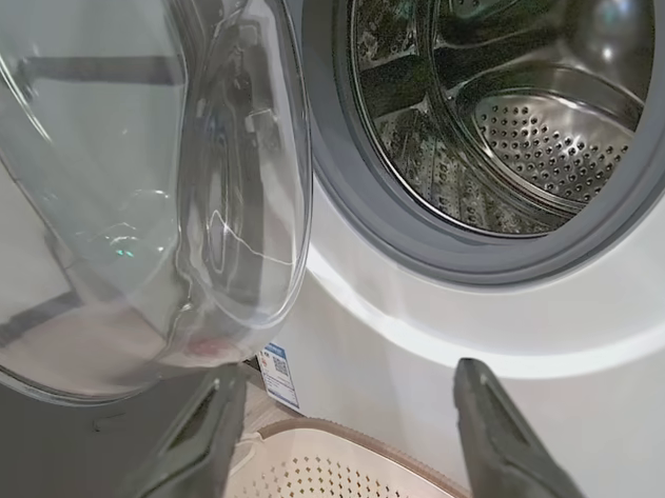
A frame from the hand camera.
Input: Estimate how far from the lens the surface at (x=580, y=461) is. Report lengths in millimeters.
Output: 419 mm.
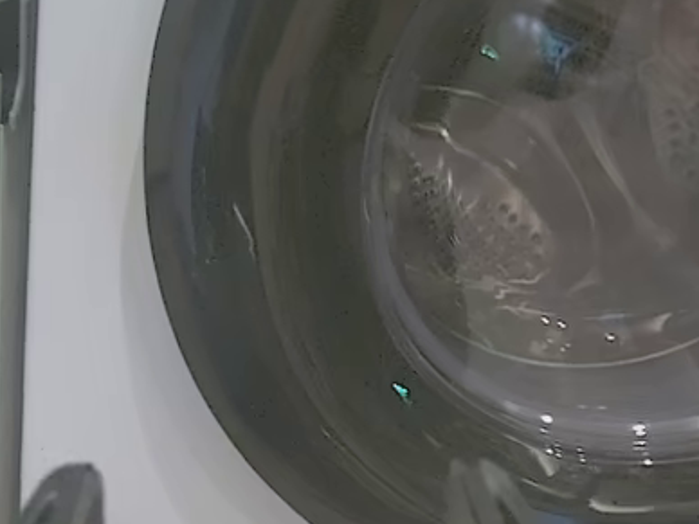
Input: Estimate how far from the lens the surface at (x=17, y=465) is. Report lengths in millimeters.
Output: 511 mm.
